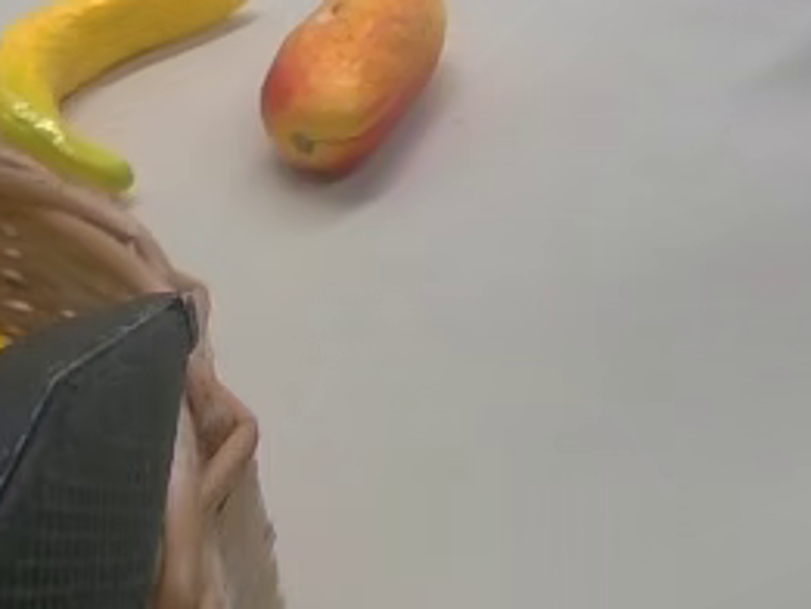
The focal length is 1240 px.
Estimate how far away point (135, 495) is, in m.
0.085
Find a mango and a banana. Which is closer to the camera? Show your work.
Mango: at (346, 73), depth ≈ 38.7 cm
Banana: at (51, 51), depth ≈ 43.9 cm
Comparison: 38.7 < 43.9
Answer: mango
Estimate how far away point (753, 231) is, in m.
0.382
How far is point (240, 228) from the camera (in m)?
0.387
